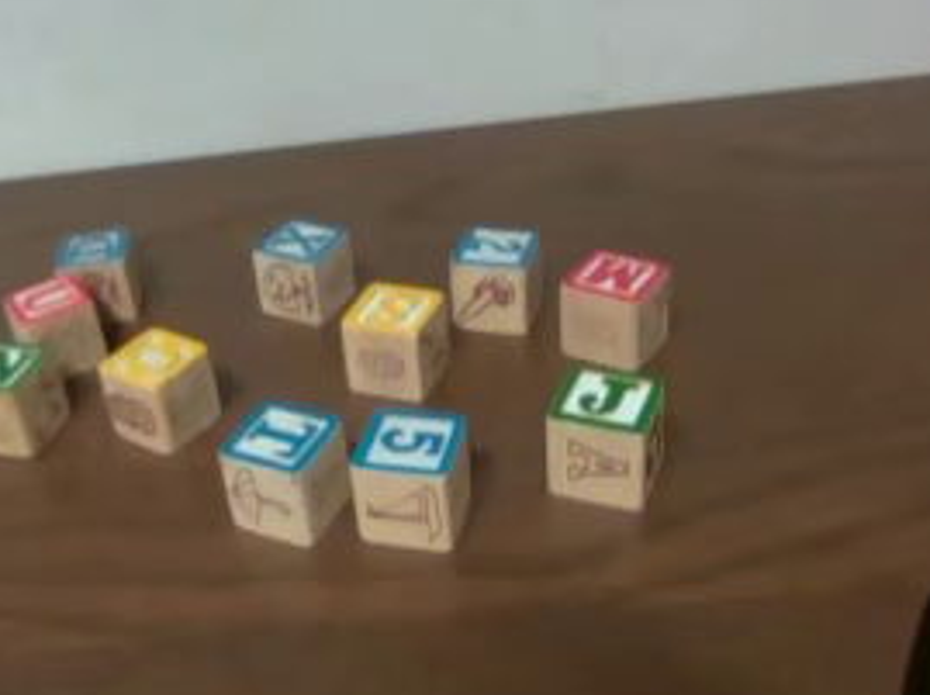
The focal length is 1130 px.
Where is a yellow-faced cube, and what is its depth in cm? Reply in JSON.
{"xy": [392, 323], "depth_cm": 39.6}
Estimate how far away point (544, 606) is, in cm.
31.5
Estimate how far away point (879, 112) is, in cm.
55.1
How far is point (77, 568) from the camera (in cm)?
35.6
